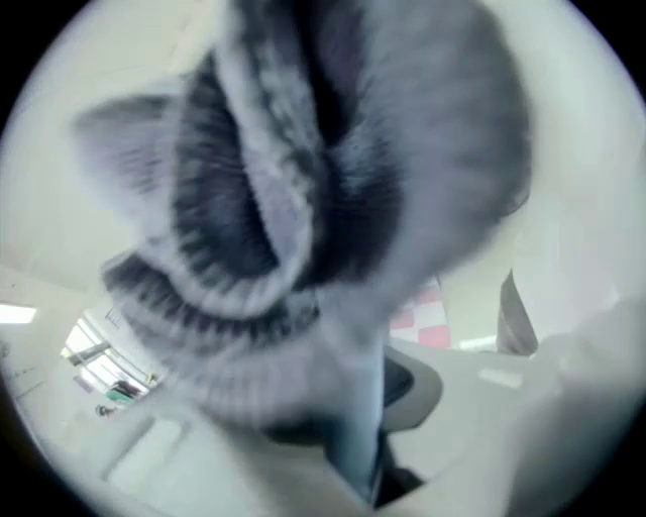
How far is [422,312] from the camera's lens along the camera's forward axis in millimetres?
419

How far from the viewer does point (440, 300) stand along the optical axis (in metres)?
0.411

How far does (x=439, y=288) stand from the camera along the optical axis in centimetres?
44.1
